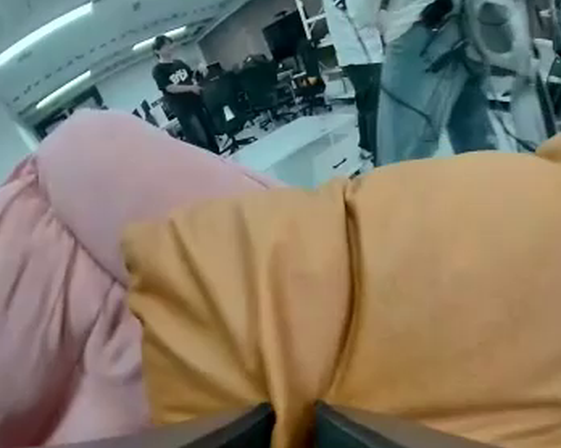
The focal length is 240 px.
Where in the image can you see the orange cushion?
(428, 302)

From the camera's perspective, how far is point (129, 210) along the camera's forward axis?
23.8cm

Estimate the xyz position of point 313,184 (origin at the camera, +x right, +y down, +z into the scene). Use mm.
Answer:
(191, -235, 1454)

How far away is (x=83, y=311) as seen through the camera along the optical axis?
0.22m

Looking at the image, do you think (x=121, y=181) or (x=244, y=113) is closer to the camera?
(x=121, y=181)

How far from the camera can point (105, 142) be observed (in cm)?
25.1

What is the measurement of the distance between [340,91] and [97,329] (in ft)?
15.59

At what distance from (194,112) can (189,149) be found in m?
2.93

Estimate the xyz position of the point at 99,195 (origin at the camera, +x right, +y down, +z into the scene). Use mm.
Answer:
(-193, -39, 238)

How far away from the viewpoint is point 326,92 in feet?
13.29

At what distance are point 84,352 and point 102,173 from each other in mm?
197

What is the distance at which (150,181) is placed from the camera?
9.59 inches

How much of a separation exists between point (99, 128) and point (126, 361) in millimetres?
268

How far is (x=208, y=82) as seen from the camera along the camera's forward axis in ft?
8.88

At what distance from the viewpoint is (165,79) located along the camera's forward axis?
8.236 ft

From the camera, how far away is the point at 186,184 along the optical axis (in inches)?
9.76

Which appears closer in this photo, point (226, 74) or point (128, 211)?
point (128, 211)
